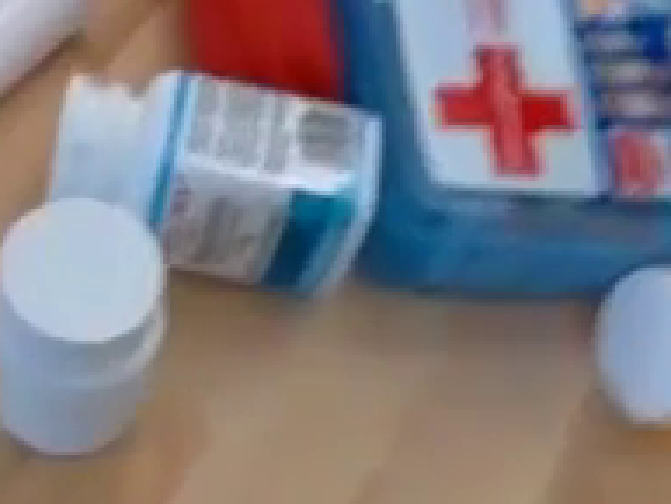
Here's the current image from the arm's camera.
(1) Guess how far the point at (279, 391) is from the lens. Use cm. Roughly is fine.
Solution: 34
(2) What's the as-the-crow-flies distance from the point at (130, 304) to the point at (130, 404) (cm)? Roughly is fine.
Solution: 4
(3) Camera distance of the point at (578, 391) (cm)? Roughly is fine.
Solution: 38
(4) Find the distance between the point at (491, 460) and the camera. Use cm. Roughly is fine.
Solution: 35
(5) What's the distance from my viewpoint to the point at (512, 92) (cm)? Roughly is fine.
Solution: 35
